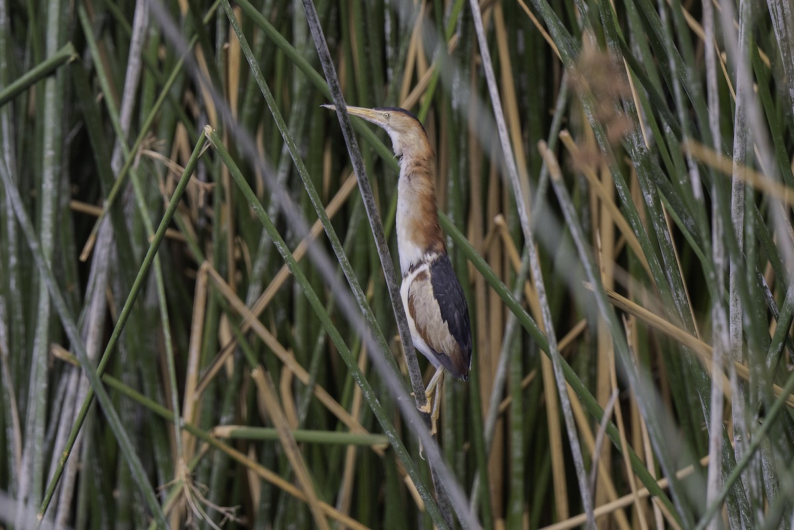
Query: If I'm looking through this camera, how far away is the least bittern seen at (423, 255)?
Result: Roughly 34.9 inches
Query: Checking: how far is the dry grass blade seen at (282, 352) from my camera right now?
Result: Roughly 38.4 inches
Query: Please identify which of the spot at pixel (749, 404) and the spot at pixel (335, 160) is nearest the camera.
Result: The spot at pixel (749, 404)
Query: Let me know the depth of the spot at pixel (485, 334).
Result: Roughly 40.5 inches
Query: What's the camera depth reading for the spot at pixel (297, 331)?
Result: Roughly 39.5 inches
